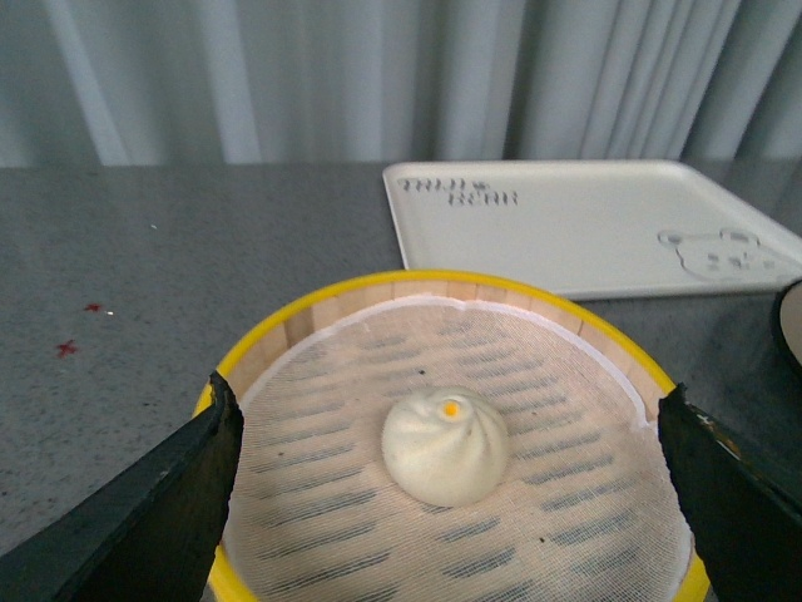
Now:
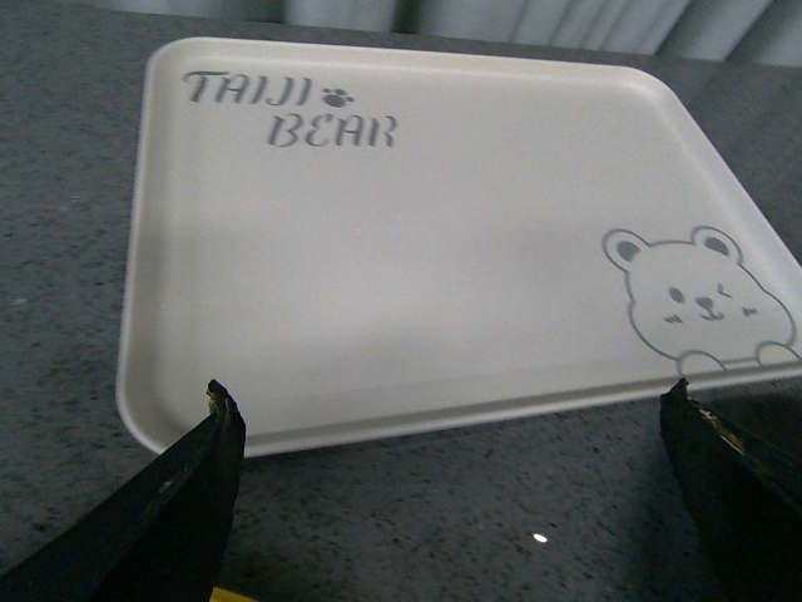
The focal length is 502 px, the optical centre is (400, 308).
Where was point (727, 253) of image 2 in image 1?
[747, 240]
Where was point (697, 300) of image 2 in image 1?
[728, 259]
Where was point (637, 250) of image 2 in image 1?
[681, 238]
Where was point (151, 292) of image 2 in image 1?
[411, 252]
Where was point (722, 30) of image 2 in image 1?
[723, 134]
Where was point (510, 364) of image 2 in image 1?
[608, 281]
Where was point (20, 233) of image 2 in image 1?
[343, 237]
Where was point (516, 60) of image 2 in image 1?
[584, 161]
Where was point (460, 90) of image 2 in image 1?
[551, 179]
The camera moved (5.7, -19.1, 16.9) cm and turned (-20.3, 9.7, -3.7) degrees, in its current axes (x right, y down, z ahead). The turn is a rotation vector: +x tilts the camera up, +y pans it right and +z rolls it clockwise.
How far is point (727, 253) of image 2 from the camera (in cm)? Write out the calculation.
Same point in image 1: (747, 240)
Lens distortion: small
Corrected for the turn = (747, 240) rotated by (20.3, -9.7, 3.7) degrees = (671, 80)
Shift in y = 80 - 253 = -173 px
Pixels from centre = 80 - 308 = -228 px
Depth = (focal length * move down - pixels from centre * move ahead) / shift = (502 * (-19.1) - (-228) * 16.9) / (-173) = (-9588.2 - (-3853.2)) / (-173) = -5735 / (-173) = 33.2 cm
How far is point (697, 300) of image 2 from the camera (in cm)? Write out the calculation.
Same point in image 1: (728, 259)
Lens distortion: small
Corrected for the turn = (728, 259) rotated by (20.3, -9.7, 3.7) degrees = (649, 98)
Shift in y = 98 - 300 = -202 px
Pixels from centre = 98 - 308 = -210 px
Depth = (focal length * move down - pixels from centre * move ahead) / shift = (502 * (-19.1) - (-210) * 16.9) / (-202) = (-9588.2 - (-3549)) / (-202) = -6039.2 / (-202) = 29.9 cm
